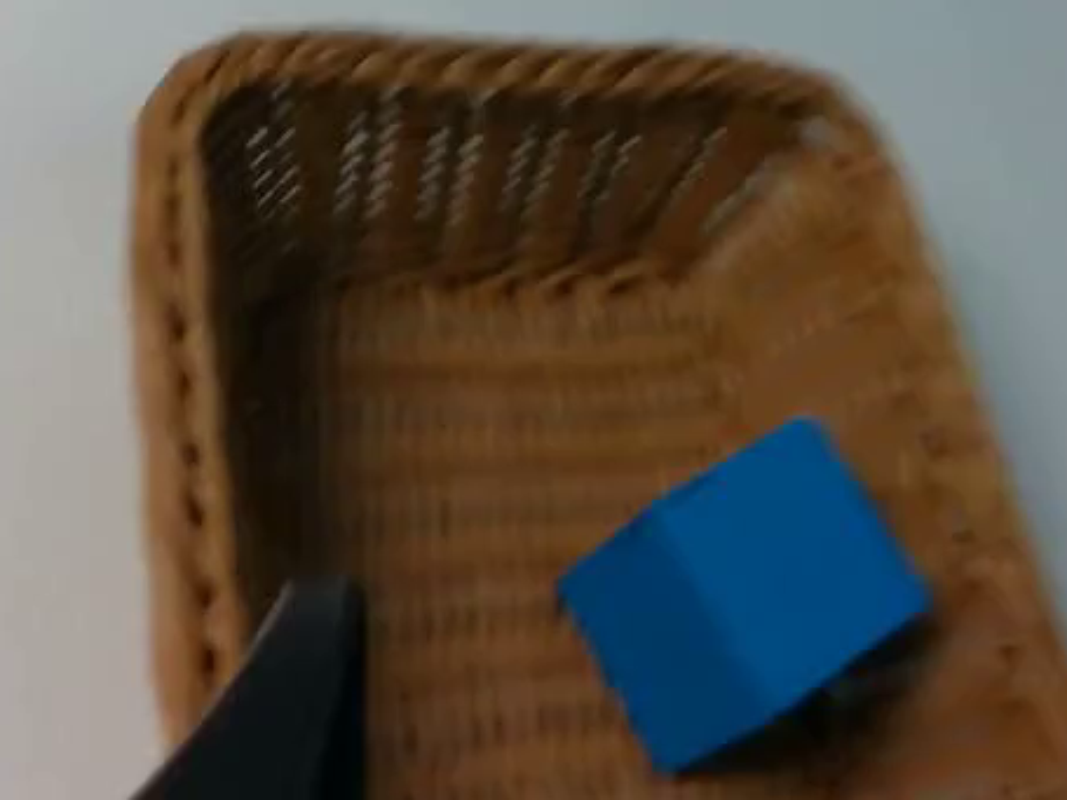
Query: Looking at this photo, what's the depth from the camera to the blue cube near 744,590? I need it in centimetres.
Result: 30.7cm
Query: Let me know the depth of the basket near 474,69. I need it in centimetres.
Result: 34.4cm
